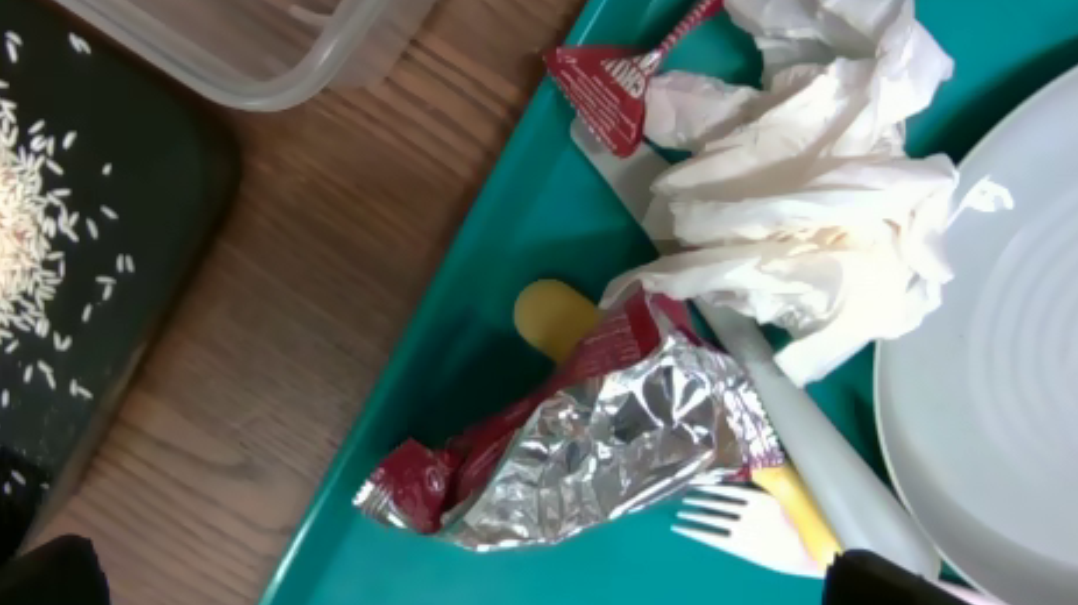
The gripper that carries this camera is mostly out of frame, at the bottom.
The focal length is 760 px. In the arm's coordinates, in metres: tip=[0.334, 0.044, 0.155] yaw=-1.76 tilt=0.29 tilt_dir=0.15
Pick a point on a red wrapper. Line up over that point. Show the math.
Red wrapper: at (424, 482)
Where the gripper would land: (510, 327)
Error right in the picture ≈ -0.023 m
Error up in the picture ≈ -0.041 m
Picture right, in the arm's axes = (cos(yaw), sin(yaw)) = (cos(-1.76), sin(-1.76)) = (-0.188, -0.982)
Picture up, in the arm's axes = (-sin(yaw), cos(yaw)) = (0.982, -0.188)
Move = error right * picture right + error up * picture up = -0.023 * (-0.188, -0.982) + (-0.041) * (0.982, -0.188) = (-0.036, 0.030) m
Target = tip + move = (0.334, 0.044) + (-0.036, 0.030) = (0.298, 0.074) m
Distance to move = sqrt((-0.036)^2 + 0.030^2) = 0.047 m
Lined up already (within 0.02 m)? 0.047 >= 0.02, so no
